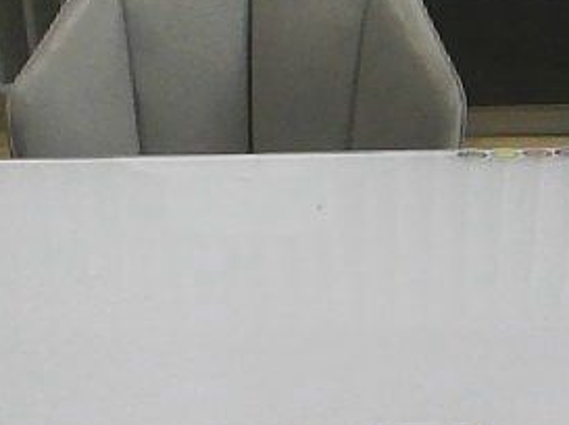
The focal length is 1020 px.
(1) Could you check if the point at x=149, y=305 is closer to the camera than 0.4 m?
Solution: no
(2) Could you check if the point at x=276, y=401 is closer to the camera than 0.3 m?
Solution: no
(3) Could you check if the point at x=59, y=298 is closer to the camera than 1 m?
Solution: yes
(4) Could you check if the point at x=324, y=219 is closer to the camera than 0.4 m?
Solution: no
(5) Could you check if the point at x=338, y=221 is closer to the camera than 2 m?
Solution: yes
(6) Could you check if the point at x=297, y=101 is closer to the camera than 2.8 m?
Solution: yes
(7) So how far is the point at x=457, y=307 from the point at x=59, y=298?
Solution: 0.242 m
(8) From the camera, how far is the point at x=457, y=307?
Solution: 0.604 m
